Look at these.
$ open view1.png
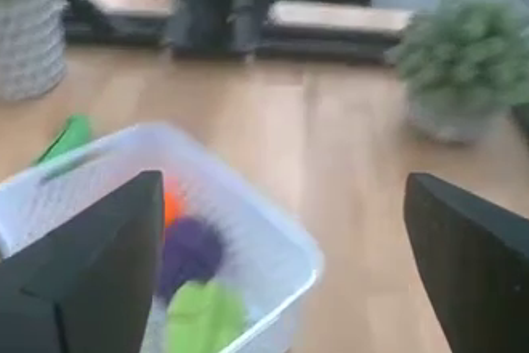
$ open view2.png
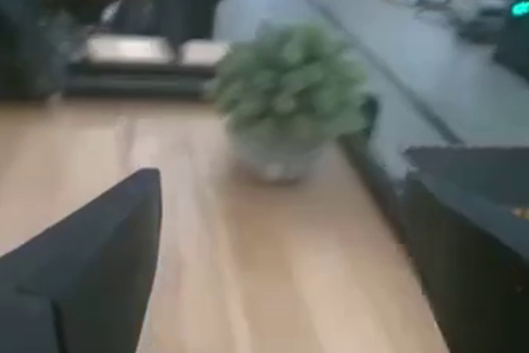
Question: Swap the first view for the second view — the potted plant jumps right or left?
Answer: left

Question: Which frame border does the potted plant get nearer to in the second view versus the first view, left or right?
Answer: left

